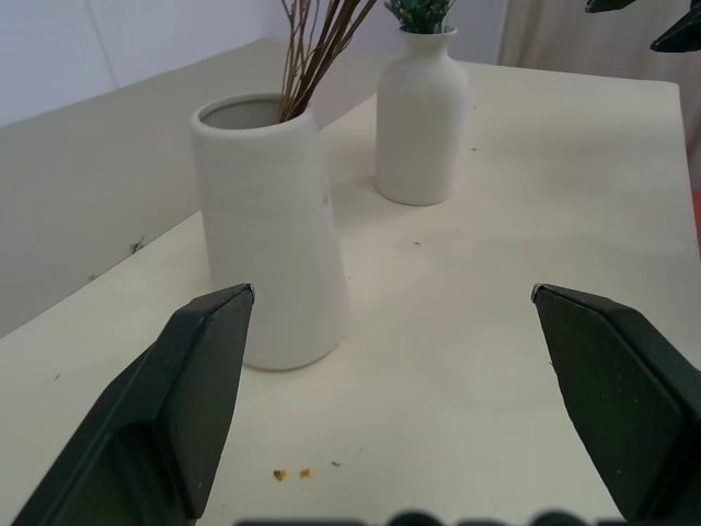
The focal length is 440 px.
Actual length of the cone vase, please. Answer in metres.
about 0.149 m
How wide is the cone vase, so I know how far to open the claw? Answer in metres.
about 0.065 m
